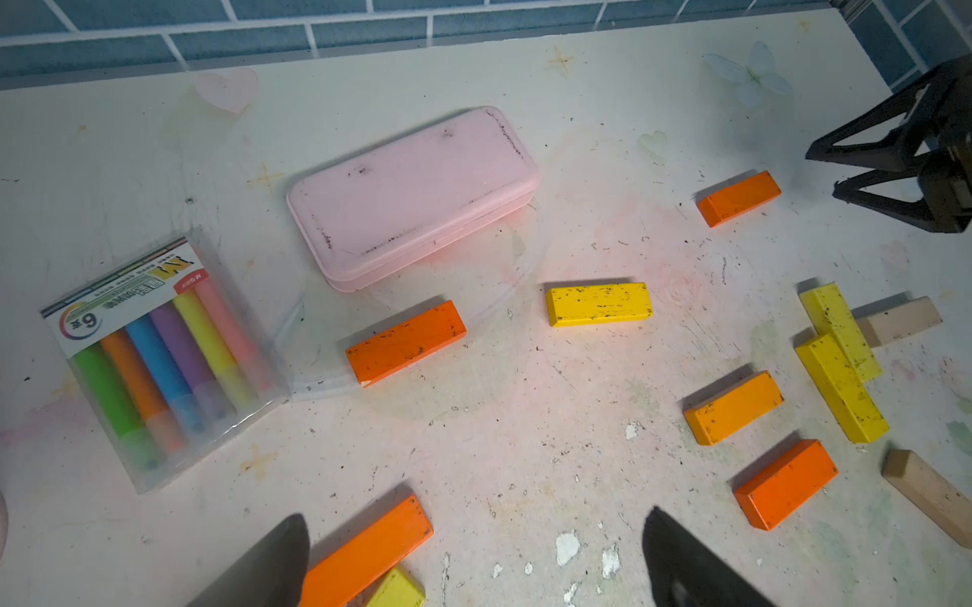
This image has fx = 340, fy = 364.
To line the gripper up with the pink case at x=403, y=199 in its own frame, it must move 0.05 m up.
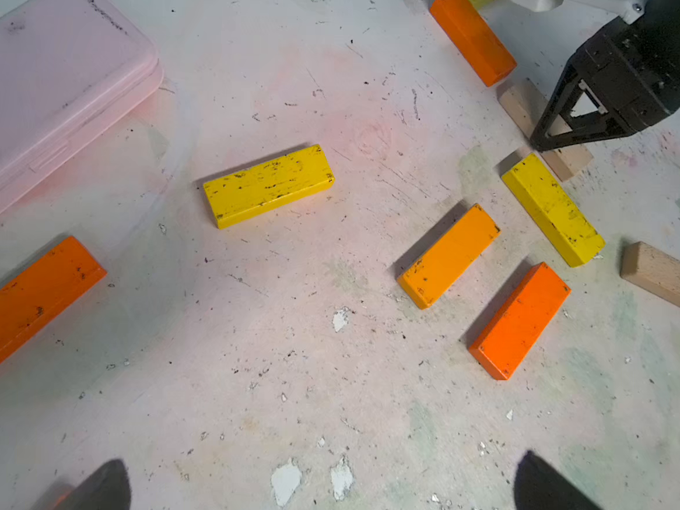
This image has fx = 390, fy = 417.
To line the gripper up with the orange bar at x=460, y=21 in its own frame, it must move 0.09 m up.
